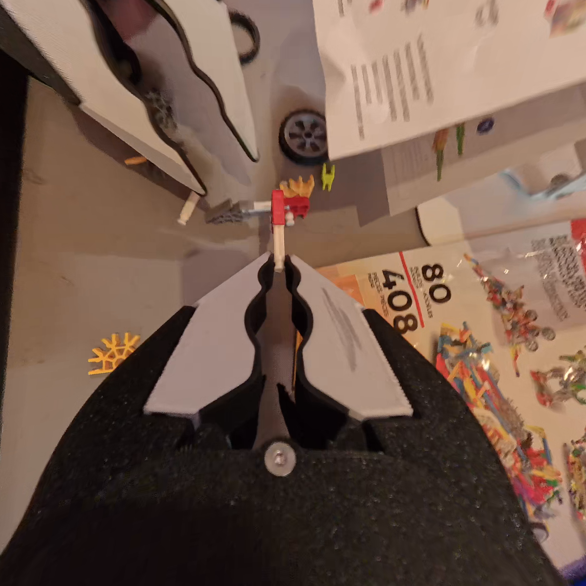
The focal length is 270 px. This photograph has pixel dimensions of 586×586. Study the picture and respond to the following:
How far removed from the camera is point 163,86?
0.204 metres

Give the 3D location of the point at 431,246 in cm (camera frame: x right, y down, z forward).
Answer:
(10.9, -3.7, 21.8)

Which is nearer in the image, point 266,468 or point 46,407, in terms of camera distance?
point 266,468

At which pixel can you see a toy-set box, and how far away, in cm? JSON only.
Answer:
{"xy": [484, 329], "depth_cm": 21.6}

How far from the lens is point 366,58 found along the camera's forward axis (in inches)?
3.95

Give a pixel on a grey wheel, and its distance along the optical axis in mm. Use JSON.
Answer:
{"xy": [304, 137], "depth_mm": 214}

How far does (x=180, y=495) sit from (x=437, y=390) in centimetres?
6.1

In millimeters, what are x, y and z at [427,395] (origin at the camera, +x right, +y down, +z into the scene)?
(33, 25, 70)

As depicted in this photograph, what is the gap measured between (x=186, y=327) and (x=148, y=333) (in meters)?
0.115

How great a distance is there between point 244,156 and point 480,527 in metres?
0.228

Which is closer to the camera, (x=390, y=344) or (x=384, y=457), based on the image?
(x=384, y=457)

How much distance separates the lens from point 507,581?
4.1 cm

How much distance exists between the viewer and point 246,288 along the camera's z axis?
105mm

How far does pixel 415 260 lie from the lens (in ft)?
0.697

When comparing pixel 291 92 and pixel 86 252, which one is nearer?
pixel 86 252

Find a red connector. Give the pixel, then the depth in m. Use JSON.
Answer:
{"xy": [277, 208], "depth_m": 0.144}

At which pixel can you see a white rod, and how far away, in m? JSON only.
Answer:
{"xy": [278, 242], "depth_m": 0.139}

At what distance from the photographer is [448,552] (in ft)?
0.141

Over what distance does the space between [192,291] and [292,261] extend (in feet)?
0.315

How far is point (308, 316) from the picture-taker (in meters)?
0.095

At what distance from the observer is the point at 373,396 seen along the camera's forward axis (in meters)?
0.069
